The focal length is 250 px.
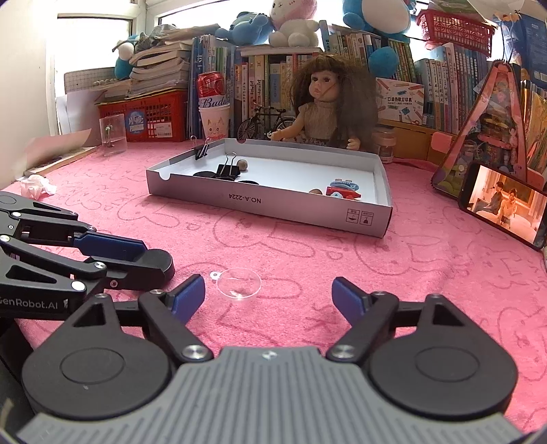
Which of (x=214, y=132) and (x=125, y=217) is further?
(x=214, y=132)

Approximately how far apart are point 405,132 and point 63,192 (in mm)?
711

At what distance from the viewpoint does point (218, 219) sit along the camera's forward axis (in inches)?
10.51

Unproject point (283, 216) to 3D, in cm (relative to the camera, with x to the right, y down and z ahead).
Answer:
(1.4, -0.1, 27.0)

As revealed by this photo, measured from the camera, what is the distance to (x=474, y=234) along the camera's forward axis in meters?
0.247

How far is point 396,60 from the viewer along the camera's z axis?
0.450 meters

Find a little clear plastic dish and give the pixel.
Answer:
[239,285]

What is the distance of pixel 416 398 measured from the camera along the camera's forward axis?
34mm

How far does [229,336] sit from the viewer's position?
0.471 feet

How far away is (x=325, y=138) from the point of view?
0.495 metres

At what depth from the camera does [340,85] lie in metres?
0.434

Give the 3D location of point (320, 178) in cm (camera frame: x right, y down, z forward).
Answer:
(7.8, -6.1, 38.6)

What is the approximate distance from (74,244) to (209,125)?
1.631ft

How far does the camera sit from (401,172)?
17.86 inches

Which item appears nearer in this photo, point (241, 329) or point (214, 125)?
point (241, 329)

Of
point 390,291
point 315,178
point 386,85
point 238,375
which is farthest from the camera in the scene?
point 386,85

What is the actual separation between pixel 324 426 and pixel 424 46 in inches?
30.94

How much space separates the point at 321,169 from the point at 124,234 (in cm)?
32.2
